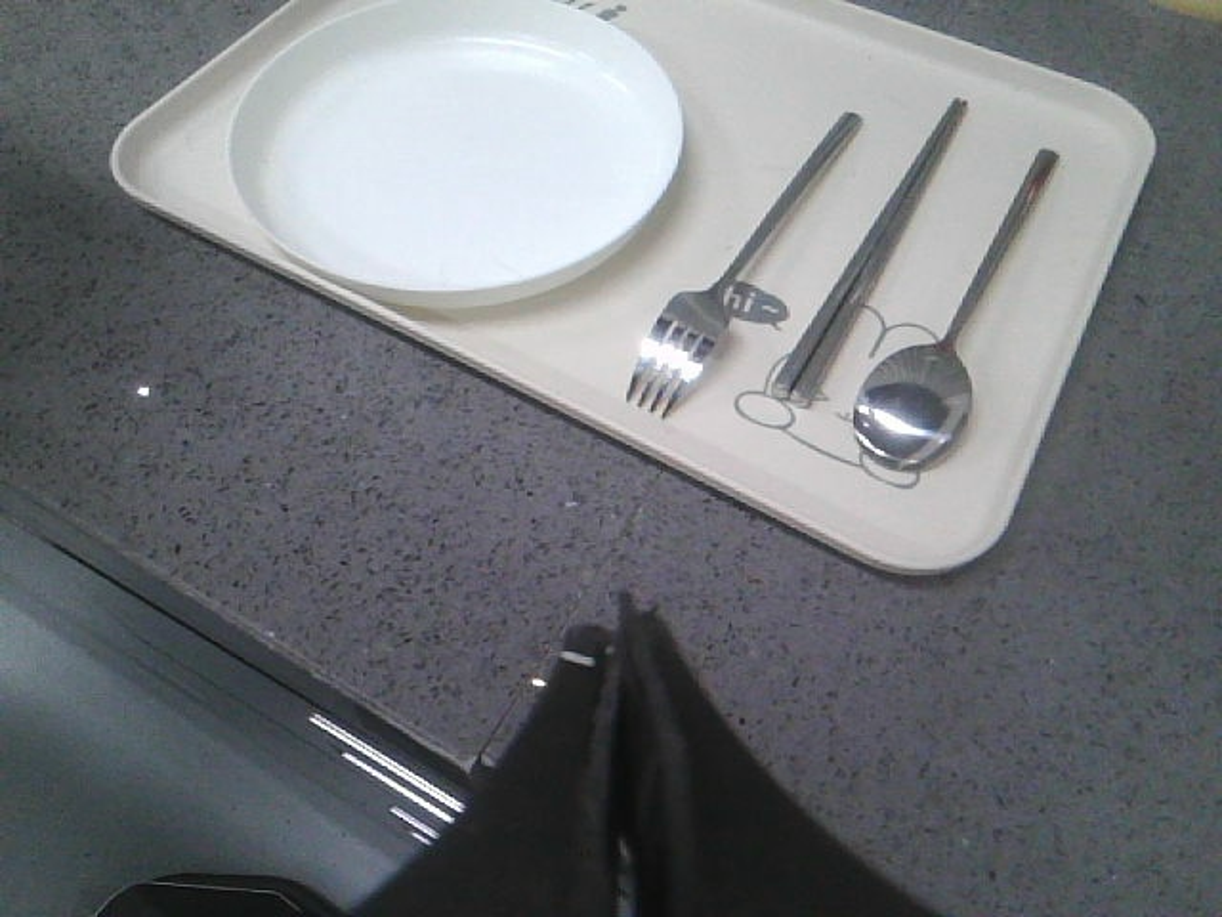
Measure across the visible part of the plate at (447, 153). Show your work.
True size ~ 18.1 cm
Opposite edges: (230, 153), (678, 153)
Apparent size = 678 - 230 = 448 px
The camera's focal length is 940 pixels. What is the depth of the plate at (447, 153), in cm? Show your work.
Distance = focal length * true size / apparent size = 940 * 18.1 / 448 = 38.0 cm
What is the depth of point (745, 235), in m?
0.38
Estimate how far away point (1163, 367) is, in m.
0.35
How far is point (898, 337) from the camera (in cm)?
35.4
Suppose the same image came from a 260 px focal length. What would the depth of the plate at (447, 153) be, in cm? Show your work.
Distance = focal length * true size / apparent size = 260 * 18.1 / 448 = 10.5 cm
